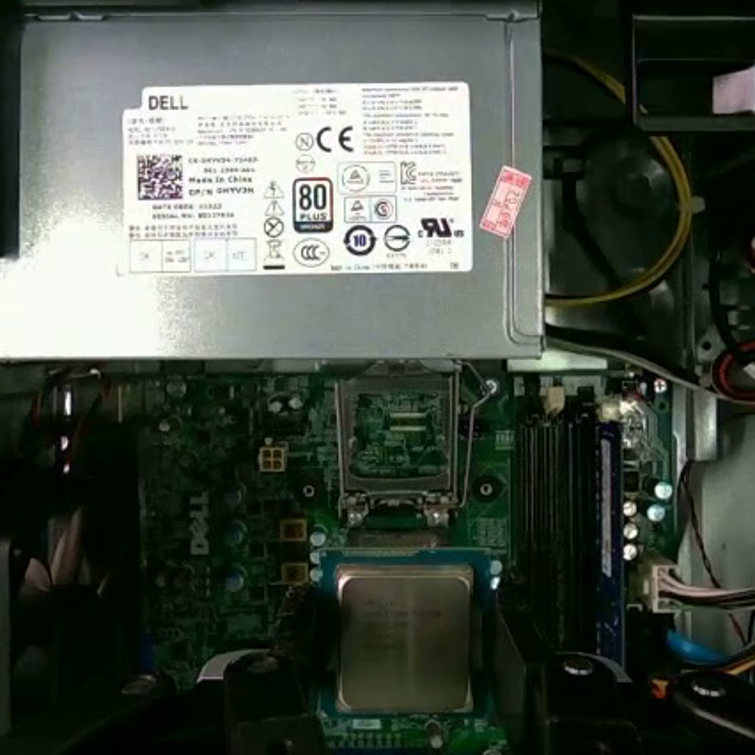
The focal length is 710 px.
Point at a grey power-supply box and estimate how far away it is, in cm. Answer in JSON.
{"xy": [277, 171], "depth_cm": 15.6}
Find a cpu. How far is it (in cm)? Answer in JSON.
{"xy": [404, 640], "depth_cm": 15.1}
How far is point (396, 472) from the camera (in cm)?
29.6
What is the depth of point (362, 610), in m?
0.152
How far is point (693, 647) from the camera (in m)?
0.272
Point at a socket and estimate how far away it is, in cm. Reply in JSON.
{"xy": [397, 433], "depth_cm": 29.7}
